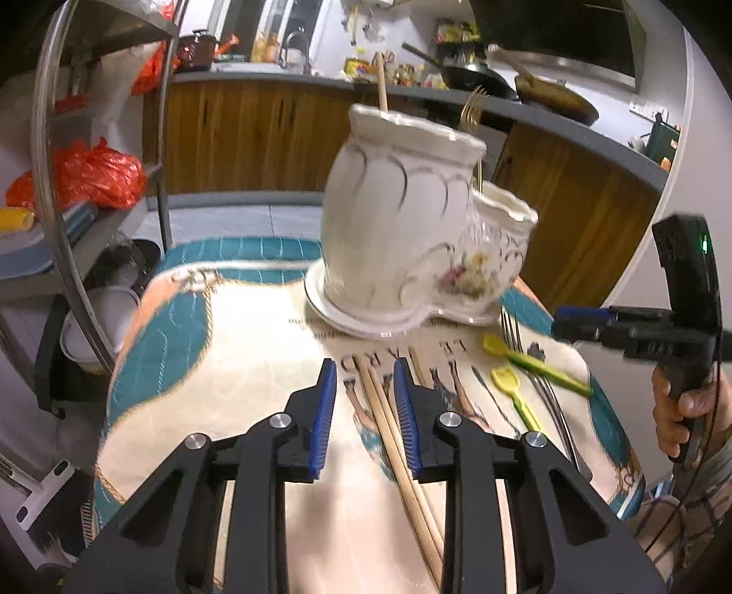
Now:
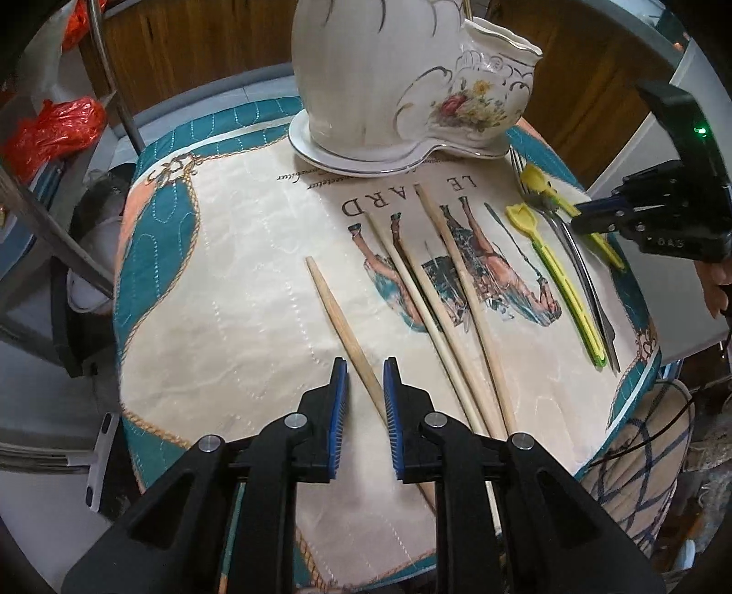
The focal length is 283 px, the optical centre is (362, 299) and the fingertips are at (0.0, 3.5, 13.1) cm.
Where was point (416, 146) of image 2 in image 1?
[416, 311]
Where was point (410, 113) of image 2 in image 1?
[414, 285]
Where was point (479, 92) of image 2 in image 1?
[477, 263]
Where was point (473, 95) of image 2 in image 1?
[472, 266]
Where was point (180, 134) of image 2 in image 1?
[209, 246]
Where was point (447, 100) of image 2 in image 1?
[448, 271]
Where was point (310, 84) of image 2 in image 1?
[333, 244]
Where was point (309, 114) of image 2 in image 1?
[326, 267]
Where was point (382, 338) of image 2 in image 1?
[359, 481]
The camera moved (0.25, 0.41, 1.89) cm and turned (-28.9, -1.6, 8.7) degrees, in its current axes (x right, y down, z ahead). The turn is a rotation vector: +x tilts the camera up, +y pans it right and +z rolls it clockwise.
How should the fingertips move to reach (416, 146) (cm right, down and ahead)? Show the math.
Match in image 1: (416, 311)
Lens distortion: too large to triangulate
Estimated depth ≈ 16.6 cm
Right of the camera ≈ 3.6 cm
Down from the camera ≈ -10.2 cm
From the fingertips = (right, down, depth) − fingertips = (3.6, -10.2, 16.6) − (0.0, 3.5, 13.1) = (3.6, -13.7, 3.5) cm
Would closing now pinch that exact spot? no
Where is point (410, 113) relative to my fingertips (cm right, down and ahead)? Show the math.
Match in image 1: (414, 285)
Lens distortion: too large to triangulate
Estimated depth ≈ 12.6 cm
Right of the camera ≈ 2.5 cm
Down from the camera ≈ -10.0 cm
From the fingertips = (right, down, depth) − fingertips = (2.5, -10.0, 12.6) − (0.0, 3.5, 13.1) = (2.5, -13.5, -0.5) cm
Would closing now pinch that exact spot? no
